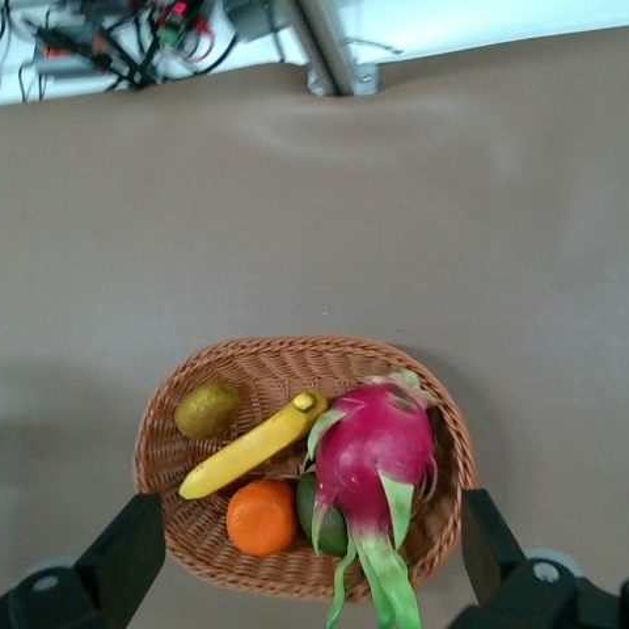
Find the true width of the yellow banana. About 1.3 inches, judging by the image.
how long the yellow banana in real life 7.0 inches, roughly.
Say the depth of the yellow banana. Its depth is about 19.7 inches.
